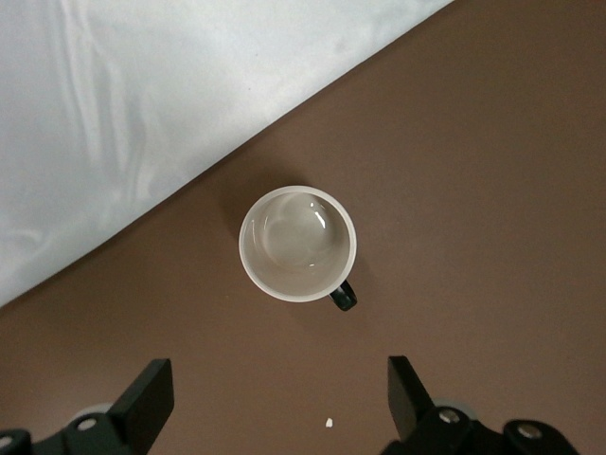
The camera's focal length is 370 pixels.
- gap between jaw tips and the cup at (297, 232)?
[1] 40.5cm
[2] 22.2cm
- [2] 22.2cm
